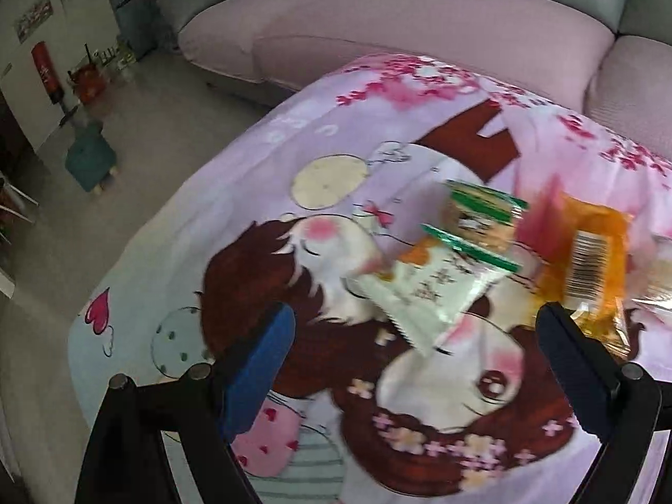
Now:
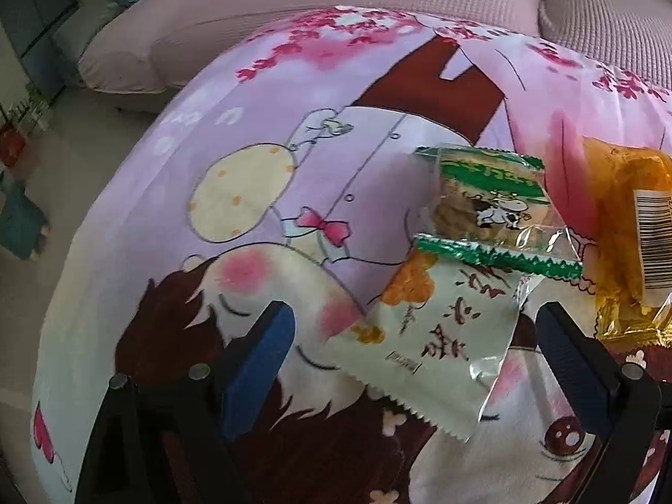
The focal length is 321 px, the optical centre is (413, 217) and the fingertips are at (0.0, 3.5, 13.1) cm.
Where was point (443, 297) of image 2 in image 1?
[434, 265]
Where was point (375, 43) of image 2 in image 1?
[440, 98]
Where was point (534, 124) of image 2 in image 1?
[533, 179]
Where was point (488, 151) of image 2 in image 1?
[489, 190]
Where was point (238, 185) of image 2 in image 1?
[327, 177]
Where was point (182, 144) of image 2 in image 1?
[289, 140]
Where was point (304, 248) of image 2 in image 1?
[363, 223]
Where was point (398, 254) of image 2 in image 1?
[417, 239]
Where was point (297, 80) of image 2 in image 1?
[379, 114]
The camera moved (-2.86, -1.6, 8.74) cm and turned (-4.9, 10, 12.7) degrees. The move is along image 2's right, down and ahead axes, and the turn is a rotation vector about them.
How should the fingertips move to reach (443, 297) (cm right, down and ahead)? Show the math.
Match in image 1: (434, 265)
Lens distortion: small
Corrected for the turn = (434, 265) rotated by (4.9, -10, -12.7) degrees = (385, 238)
Shift in y = 238 - 297 = -59 px
Pixels from centre = 238 - 217 = 21 px
Depth = (focal length × move down - pixels from centre × move ahead) / shift = (321 × (-1.6) - 21 × 8.74) / (-59) = (-513.6 - 183.54) / (-59) = -697.14 / (-59) = 11.8 cm
Right of the camera = (x - centre x) × depth / focal length = (443 - 413) × 11.8 / 321 = 1.1 cm
Down from the camera = (y - centre y) × depth / focal length = (297 - 217) × 11.8 / 321 = 2.9 cm
Offset = (right, down, depth) - fingertips = (1.1, 2.9, 11.8) - (0.0, 3.5, 13.1) = (1.1, -0.6, -1.3) cm
Would closing now pinch that exact spot? yes
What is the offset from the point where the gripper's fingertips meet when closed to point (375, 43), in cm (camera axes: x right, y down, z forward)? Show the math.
Match in image 1: (440, 98)
Lens distortion: too large to triangulate
Estimated depth ≈ 23.1 cm
Right of the camera ≈ -3.0 cm
Down from the camera ≈ -14.1 cm
Offset = (right, down, depth) - fingertips = (-3.0, -14.1, 23.1) - (0.0, 3.5, 13.1) = (-3.0, -17.6, 10.0) cm
Would closing now pinch that exact spot? no
